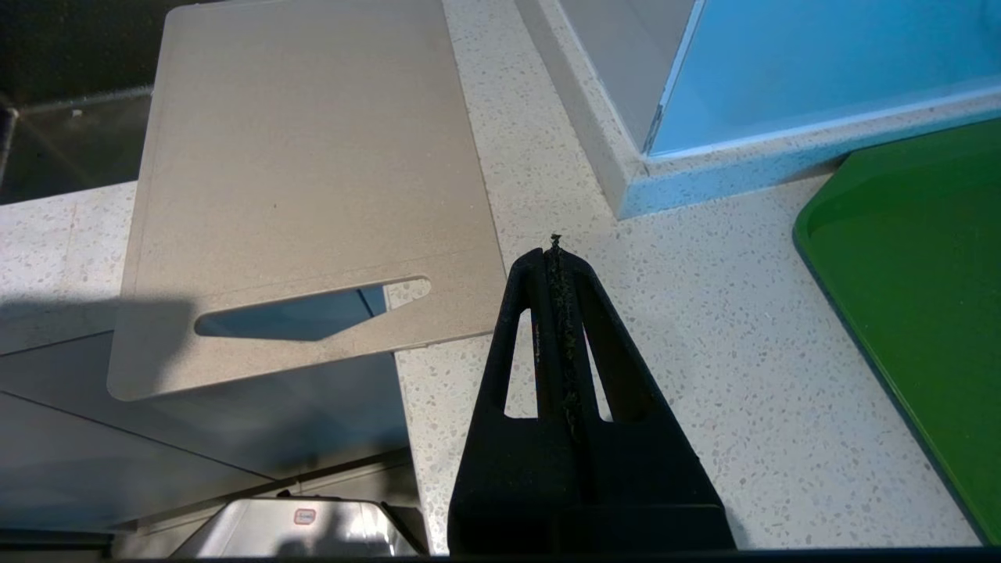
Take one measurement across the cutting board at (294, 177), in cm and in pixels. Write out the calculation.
Real span ≈ 25.2 cm
Opposite edges: (134, 208), (473, 144)
Apparent span = √((473 - 134)² + (208 - 144)²) = 345 px
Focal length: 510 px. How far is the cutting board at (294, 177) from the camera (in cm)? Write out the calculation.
Distance = focal length × real span / apparent span = 510 × 25.2 / 345 = 37.3 cm
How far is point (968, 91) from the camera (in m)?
0.35
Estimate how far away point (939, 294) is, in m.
0.33
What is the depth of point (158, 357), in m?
0.31
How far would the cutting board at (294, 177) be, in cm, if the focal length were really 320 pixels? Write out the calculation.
Distance = focal length × real span / apparent span = 320 × 25.2 / 345 = 23.4 cm
